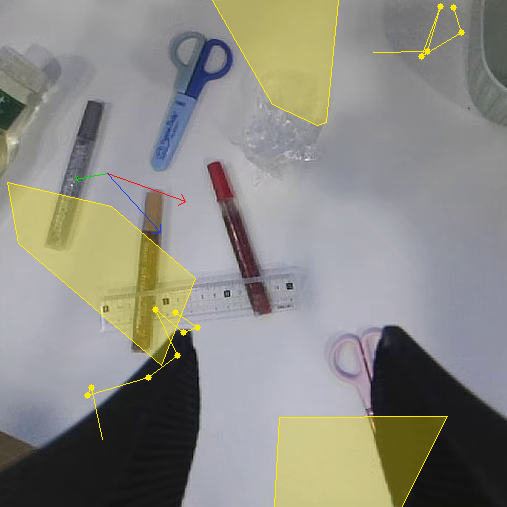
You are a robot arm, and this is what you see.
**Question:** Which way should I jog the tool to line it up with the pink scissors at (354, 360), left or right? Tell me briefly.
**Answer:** Easy: right.

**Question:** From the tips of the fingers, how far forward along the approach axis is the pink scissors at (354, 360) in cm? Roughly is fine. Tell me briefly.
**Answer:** Something like 22 cm.

